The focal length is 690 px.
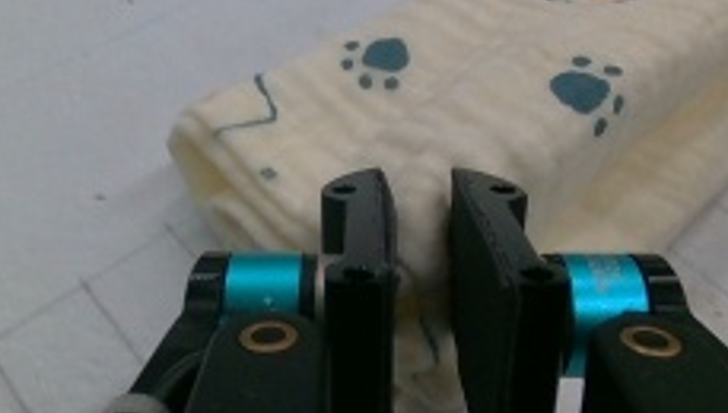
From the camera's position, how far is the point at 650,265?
0.08 metres

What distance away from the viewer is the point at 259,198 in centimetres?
10.9

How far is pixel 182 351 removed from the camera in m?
0.08

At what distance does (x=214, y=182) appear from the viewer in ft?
0.41

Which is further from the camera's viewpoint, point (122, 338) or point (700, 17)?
point (700, 17)

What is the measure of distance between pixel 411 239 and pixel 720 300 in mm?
84

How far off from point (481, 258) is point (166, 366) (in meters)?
0.04

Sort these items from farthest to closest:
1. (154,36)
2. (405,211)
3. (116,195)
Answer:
(154,36) → (116,195) → (405,211)

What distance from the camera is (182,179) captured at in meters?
0.15

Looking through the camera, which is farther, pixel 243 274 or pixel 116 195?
pixel 116 195

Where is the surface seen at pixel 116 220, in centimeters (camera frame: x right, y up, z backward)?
(-5.1, -0.3, -14.2)

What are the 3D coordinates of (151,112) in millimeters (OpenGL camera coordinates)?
(-50, 22, -160)

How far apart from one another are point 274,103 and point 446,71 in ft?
0.11

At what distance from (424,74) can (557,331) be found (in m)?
0.07

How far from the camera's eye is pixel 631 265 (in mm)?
81

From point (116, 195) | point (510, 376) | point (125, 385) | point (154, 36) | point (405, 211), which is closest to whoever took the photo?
point (510, 376)

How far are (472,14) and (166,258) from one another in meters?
0.09

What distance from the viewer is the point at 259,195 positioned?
10.9 centimetres

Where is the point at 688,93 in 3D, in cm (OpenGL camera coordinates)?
(7.0, 2.4, -15.0)

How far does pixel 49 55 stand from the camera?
0.17 m

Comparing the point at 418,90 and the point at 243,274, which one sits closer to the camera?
the point at 243,274

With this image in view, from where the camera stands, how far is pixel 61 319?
0.13 meters

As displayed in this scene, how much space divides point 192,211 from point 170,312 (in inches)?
0.94
